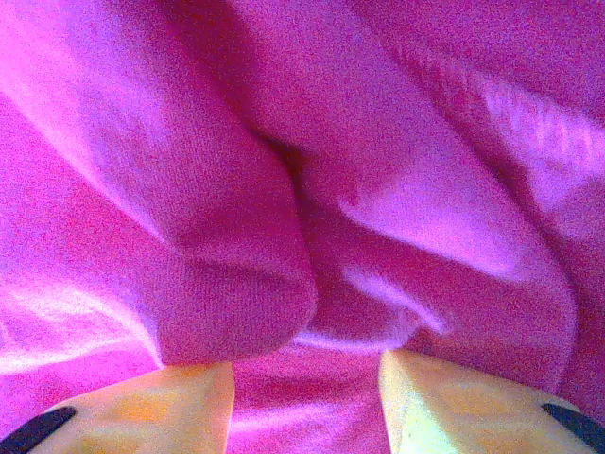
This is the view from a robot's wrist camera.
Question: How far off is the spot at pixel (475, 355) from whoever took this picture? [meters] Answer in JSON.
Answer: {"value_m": 0.081}

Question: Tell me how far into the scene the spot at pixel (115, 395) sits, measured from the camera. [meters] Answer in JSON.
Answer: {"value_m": 0.069}

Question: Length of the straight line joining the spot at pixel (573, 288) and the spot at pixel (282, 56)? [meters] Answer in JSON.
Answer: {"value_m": 0.075}

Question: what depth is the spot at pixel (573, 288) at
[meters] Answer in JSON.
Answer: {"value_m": 0.076}

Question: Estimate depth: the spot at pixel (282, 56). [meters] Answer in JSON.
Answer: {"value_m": 0.065}

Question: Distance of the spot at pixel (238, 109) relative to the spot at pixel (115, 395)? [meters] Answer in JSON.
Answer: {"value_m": 0.060}

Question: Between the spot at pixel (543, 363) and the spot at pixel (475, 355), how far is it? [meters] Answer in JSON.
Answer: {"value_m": 0.014}

